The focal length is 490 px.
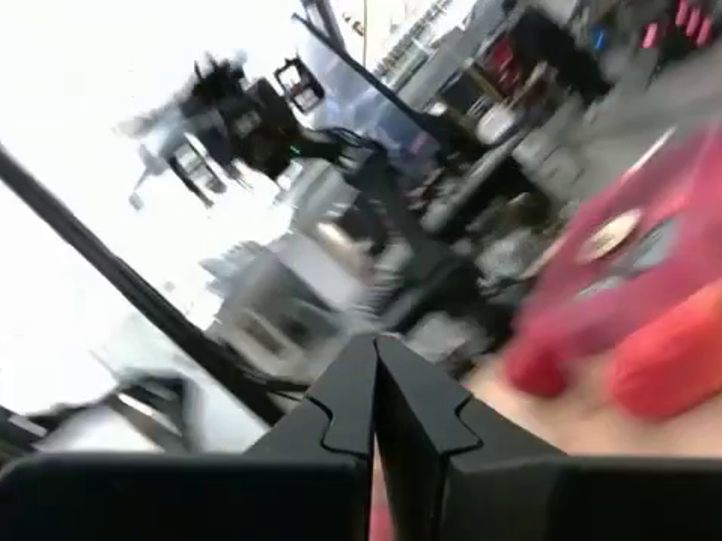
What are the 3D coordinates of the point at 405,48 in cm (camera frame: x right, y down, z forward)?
(41.8, -214.0, 476.3)

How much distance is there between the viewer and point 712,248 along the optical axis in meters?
0.452

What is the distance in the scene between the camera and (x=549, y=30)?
4481 millimetres

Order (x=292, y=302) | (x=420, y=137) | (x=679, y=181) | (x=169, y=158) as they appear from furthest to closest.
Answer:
1. (x=292, y=302)
2. (x=420, y=137)
3. (x=679, y=181)
4. (x=169, y=158)

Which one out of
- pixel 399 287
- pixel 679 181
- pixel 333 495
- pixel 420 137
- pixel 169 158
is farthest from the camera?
pixel 399 287

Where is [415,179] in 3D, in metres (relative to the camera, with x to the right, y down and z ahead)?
(0.132, -0.224, 1.222)

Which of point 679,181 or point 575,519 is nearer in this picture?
point 575,519

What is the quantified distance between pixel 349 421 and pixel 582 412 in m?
0.467

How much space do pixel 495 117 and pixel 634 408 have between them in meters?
4.894

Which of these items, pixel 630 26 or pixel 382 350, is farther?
pixel 630 26

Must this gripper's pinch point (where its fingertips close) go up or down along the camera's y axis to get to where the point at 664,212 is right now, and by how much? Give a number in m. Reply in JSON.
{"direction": "up", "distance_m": 0.091}

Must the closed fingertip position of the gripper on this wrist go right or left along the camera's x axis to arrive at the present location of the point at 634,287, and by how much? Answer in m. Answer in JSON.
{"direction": "right", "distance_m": 0.232}

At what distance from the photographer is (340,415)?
6.9 cm

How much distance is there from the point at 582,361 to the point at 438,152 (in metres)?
0.671

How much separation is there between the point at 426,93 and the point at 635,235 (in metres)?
4.626

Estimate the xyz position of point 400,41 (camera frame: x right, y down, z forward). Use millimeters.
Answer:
(374, -2206, 4745)

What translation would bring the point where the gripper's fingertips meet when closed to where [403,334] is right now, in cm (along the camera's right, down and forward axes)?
(9.7, 13.3, 106.9)

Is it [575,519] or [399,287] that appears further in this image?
[399,287]

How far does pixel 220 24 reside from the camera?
8.714ft

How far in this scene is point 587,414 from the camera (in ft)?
1.517

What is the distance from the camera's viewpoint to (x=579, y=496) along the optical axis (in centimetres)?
3.6

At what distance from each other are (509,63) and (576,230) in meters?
4.587

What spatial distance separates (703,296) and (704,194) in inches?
6.36

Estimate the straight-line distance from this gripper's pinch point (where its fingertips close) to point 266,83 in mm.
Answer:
465

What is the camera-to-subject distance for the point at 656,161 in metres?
0.630

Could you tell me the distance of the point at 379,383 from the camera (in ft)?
0.285

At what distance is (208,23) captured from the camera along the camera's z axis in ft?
8.543
